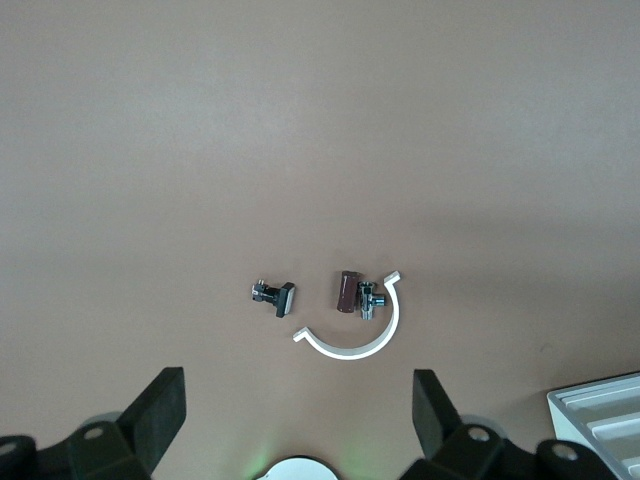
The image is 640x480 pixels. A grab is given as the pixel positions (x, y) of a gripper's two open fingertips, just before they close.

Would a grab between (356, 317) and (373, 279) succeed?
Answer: Yes

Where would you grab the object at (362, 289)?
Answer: [[352, 315], [370, 274]]

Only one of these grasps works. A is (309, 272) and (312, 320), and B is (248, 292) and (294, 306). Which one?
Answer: B

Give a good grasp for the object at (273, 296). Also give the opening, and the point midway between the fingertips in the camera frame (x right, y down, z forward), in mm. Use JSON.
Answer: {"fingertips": [[273, 282], [273, 317]], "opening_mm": 60, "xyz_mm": [-80, 90, 627]}

